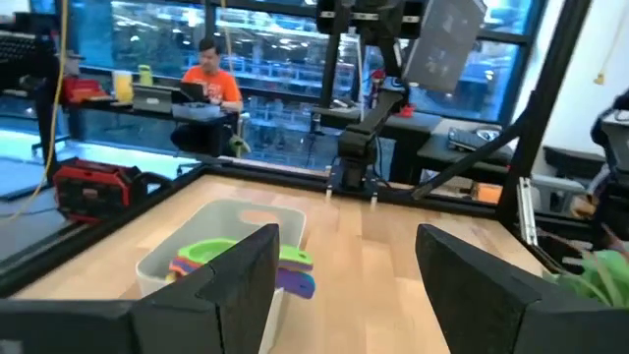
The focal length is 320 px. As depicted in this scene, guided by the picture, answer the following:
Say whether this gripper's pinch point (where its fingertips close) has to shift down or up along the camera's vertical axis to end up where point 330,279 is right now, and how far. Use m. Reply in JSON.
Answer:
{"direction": "down", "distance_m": 0.121}

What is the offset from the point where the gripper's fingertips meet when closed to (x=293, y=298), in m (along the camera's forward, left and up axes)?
(0.290, 0.040, -0.130)

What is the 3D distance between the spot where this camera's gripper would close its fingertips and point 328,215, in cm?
53.9

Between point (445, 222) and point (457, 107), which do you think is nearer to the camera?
point (445, 222)

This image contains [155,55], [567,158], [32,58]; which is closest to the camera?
[32,58]

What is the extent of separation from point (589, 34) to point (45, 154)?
14.527 ft

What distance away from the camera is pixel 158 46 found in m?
3.330

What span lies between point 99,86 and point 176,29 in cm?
142.8

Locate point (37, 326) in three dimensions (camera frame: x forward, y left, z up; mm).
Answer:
(36, 32, -17)

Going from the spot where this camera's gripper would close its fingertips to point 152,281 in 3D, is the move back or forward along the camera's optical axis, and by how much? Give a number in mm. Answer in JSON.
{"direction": "forward", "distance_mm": 162}

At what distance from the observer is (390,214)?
69.4 centimetres

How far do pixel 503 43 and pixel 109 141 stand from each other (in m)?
4.353

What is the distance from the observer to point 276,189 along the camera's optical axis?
2.456ft

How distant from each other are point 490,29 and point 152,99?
3.090m

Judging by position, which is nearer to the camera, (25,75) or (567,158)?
(25,75)

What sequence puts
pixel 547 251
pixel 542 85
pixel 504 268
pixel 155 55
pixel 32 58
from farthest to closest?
pixel 155 55 → pixel 32 58 → pixel 547 251 → pixel 542 85 → pixel 504 268

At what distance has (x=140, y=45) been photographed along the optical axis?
3.340 meters

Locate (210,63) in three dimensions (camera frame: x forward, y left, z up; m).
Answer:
(2.385, 0.804, 0.878)

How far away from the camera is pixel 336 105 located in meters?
1.281

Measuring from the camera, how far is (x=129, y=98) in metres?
2.016

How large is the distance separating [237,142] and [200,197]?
6.329 feet

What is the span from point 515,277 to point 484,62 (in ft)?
12.291

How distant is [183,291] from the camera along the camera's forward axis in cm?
6.1

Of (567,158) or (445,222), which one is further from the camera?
(567,158)

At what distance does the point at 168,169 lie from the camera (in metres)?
3.148

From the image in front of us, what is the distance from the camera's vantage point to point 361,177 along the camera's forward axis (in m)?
0.764

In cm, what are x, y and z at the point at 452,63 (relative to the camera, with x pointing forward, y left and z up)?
(125.7, -53.7, 46.3)
